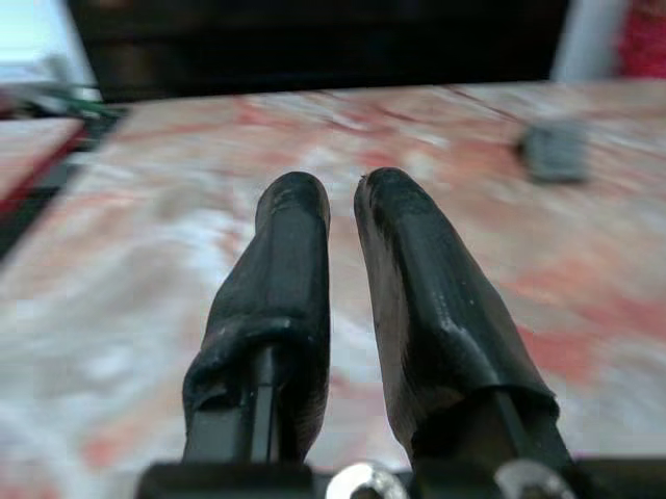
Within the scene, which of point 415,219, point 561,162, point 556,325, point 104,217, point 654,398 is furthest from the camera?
point 561,162

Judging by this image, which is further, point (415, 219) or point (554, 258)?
point (554, 258)

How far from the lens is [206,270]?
1.115 feet

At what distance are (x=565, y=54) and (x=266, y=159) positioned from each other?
0.864 meters

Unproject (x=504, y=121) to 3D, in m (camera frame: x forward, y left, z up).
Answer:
(0.554, -0.227, 0.164)

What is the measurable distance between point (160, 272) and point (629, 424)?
0.331 metres

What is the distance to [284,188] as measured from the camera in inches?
3.40

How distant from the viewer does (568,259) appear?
34.0 cm

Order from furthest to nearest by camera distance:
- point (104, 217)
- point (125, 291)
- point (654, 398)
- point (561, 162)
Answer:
point (561, 162), point (104, 217), point (125, 291), point (654, 398)

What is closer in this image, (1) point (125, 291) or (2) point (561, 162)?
(1) point (125, 291)

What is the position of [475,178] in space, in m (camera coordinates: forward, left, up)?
(0.439, -0.149, 0.070)

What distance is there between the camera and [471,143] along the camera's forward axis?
1.647ft

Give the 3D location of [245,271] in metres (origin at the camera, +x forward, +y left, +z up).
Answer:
(0.067, 0.014, -0.004)

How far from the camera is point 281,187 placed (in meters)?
0.088

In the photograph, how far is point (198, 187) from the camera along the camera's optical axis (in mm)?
444

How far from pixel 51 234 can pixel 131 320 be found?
159 millimetres

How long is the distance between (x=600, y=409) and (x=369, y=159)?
32.6cm

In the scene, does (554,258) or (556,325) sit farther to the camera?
(554,258)

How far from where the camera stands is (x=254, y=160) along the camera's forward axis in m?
0.488

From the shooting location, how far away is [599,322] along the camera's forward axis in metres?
0.289

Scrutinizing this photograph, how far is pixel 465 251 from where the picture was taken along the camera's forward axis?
0.075 metres

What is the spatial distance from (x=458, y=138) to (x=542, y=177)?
0.117 metres

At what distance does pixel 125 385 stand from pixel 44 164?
1.243ft
